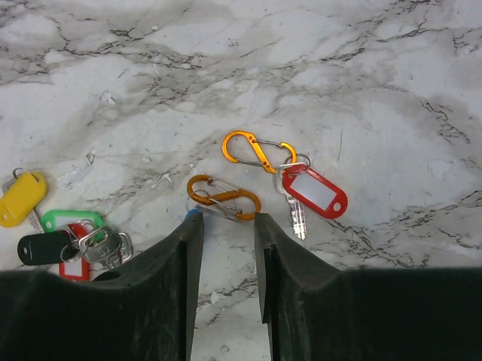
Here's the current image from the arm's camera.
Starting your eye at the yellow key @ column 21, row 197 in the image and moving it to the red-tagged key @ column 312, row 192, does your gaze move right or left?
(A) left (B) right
(B) right
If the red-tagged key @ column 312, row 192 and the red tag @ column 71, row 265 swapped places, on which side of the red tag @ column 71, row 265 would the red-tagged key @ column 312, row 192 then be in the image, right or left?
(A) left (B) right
(A) left
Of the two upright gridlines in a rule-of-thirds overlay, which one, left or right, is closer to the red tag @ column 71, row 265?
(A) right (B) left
(B) left
